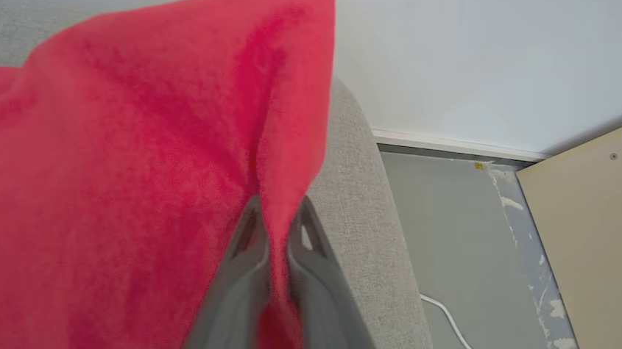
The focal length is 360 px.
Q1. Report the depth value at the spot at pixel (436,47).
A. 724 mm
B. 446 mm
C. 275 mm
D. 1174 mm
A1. B

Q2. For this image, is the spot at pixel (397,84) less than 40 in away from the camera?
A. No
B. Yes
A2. B

